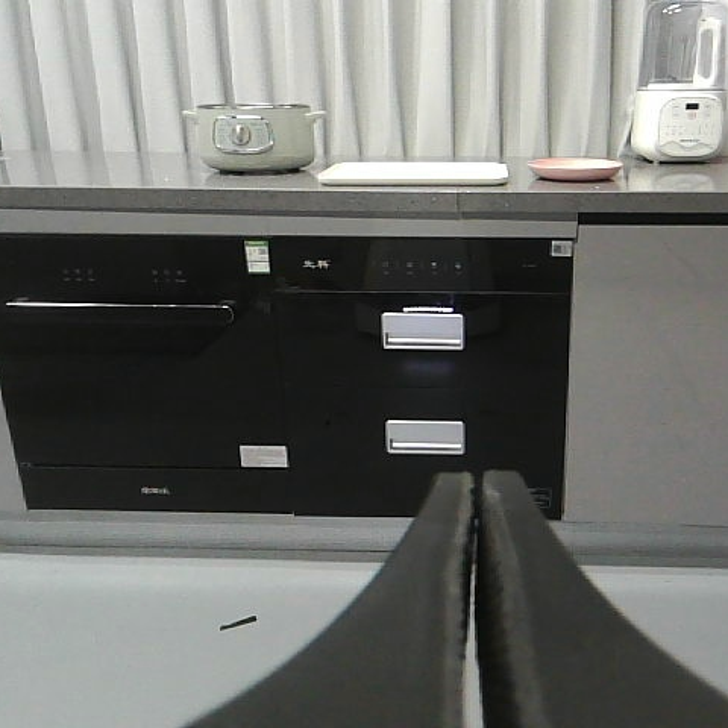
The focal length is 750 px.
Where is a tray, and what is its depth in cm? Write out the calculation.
Location: (414, 173)
Opposite edges: (319, 174), (508, 174)
Size in pixels = 508 - 319 = 189 px
Actual size ≈ 38.1 cm
Depth = focal length × actual size / size in pixels = 750 × 38.1 / 189 = 151.2 cm
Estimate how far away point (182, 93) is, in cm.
200.4
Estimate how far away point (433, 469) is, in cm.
160.3
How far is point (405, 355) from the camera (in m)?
1.513
